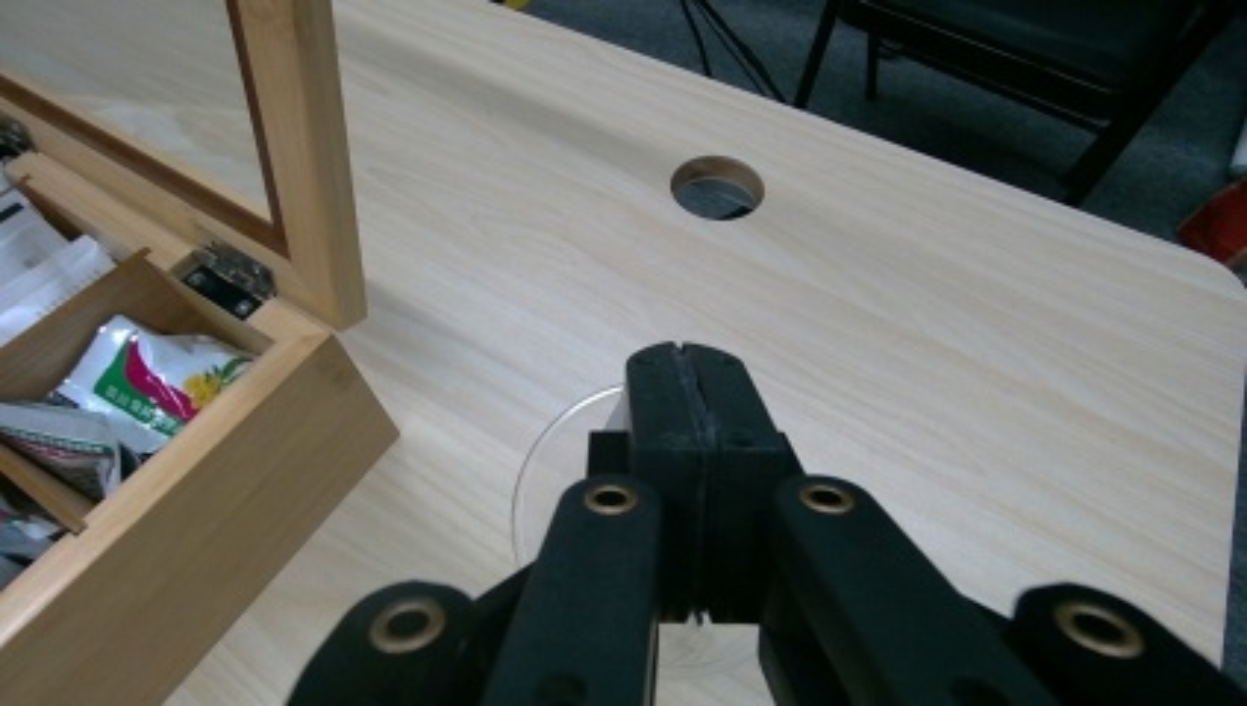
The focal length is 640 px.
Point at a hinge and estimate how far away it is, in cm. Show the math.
Location: (227, 277)
Edges: (217, 300), (246, 256)
Size in the image = sqrt((246 - 217)^2 + (300 - 256)^2) = 53 px
Real size: about 1.8 cm
Depth = focal length * real size / size in the image = 640 * 1.8 / 53 = 21.7 cm
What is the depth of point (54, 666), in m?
0.17
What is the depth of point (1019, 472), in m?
0.25
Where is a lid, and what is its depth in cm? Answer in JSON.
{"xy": [189, 110], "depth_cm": 37.6}
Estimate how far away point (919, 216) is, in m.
0.33
